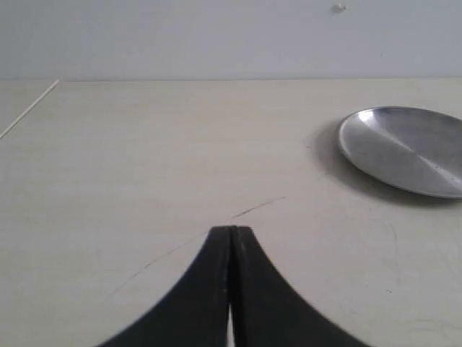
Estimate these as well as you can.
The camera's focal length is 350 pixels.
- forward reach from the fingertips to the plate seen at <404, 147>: 34.7 centimetres
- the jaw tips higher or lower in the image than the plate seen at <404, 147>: lower
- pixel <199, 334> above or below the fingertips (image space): below
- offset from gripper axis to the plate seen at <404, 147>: 22.9 centimetres right and 8.2 centimetres down
